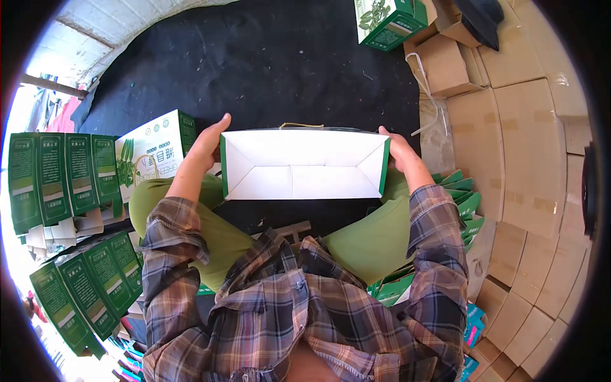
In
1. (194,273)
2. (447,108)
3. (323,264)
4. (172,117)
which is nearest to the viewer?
(194,273)

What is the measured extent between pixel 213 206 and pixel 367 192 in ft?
1.566

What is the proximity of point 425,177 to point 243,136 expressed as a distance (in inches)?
14.11

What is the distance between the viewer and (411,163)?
0.332m

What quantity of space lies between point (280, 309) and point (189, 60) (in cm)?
91.5

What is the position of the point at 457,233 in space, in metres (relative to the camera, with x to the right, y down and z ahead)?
(0.242, 0.067, 0.223)

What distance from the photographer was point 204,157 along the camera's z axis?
1.051ft

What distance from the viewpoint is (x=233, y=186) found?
1.262ft

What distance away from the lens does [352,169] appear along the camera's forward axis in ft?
1.309

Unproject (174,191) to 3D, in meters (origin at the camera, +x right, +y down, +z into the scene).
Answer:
(-0.214, 0.003, 0.283)

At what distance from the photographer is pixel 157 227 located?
8.96 inches

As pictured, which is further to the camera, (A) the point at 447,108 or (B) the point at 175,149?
(A) the point at 447,108

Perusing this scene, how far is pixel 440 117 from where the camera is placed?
715mm

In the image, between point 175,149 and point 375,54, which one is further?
point 375,54

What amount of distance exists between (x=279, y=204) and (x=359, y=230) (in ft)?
1.258

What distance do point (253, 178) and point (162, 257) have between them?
231 millimetres

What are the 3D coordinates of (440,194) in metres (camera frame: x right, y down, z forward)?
(0.244, 0.009, 0.275)

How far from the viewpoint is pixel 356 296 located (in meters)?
0.255

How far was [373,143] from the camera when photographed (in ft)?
1.251

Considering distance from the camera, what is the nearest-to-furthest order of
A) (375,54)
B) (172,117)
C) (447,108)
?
(172,117) < (375,54) < (447,108)

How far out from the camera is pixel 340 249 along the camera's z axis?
0.428m

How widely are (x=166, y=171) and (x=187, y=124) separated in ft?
0.588

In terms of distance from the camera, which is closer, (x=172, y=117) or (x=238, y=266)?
(x=238, y=266)
